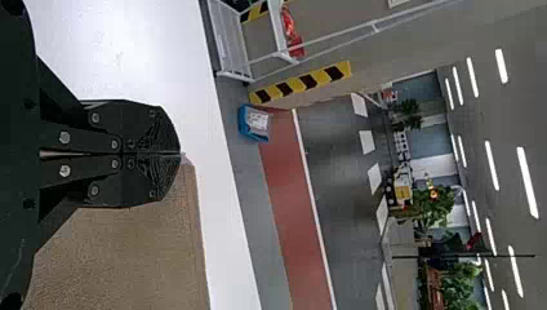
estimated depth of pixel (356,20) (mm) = 1801
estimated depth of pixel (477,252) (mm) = 5260
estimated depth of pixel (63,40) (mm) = 293
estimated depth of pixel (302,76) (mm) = 1978
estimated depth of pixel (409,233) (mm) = 9054
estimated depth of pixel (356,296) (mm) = 3774
